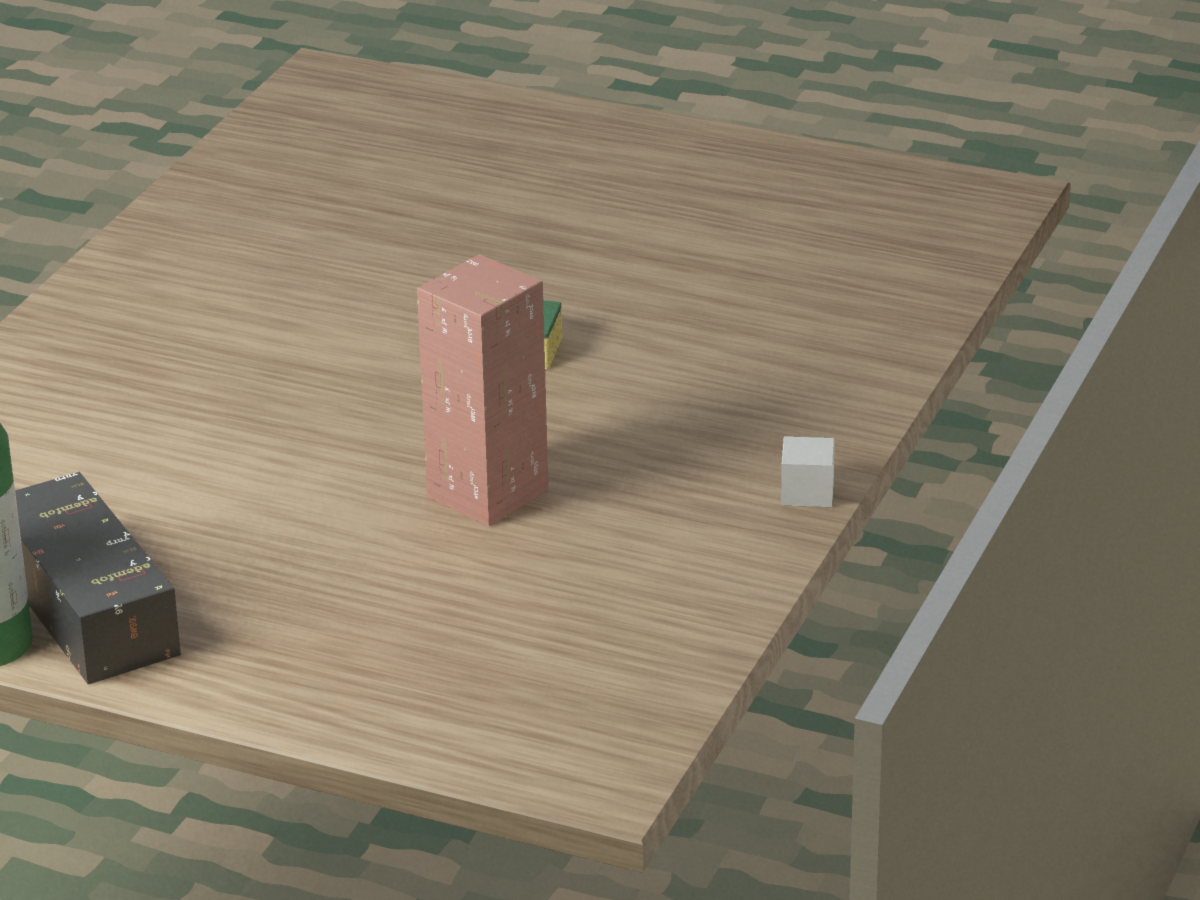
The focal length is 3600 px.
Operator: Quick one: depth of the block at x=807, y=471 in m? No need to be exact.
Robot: around 3.0 metres
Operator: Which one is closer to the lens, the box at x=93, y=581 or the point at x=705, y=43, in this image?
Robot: the box at x=93, y=581
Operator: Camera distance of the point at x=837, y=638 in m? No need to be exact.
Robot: around 4.1 metres
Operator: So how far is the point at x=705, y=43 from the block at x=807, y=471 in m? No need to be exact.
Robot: around 2.5 metres
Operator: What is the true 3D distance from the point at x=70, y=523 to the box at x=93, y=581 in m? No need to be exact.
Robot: around 0.1 metres
